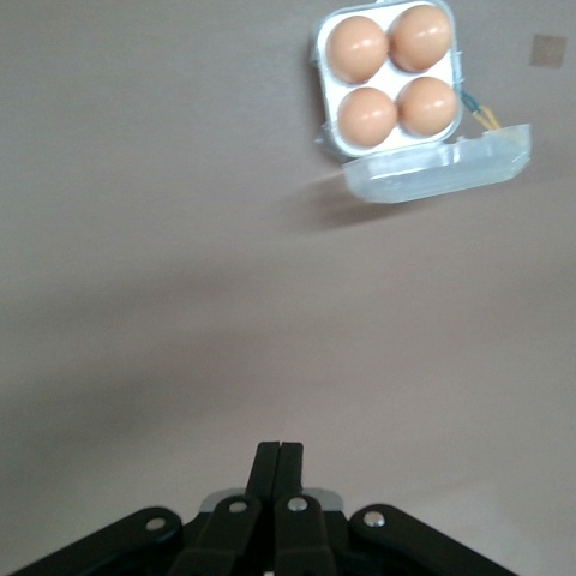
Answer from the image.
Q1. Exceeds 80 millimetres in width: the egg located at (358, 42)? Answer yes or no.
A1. no

